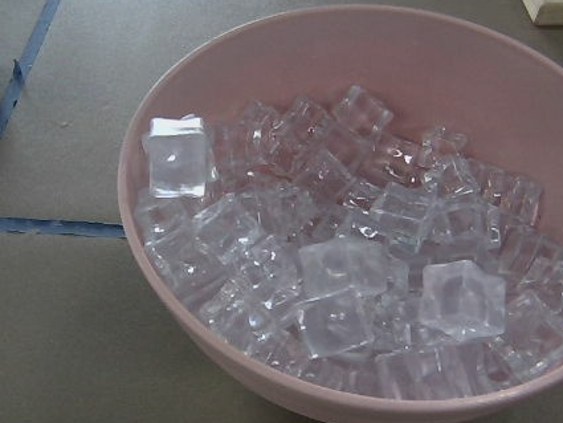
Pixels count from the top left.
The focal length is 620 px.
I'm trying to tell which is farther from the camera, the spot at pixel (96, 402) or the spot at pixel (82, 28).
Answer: the spot at pixel (82, 28)
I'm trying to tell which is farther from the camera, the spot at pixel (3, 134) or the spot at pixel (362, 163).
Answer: the spot at pixel (3, 134)
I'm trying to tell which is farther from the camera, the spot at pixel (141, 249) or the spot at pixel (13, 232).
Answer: the spot at pixel (13, 232)
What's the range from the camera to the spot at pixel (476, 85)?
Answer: 307 mm
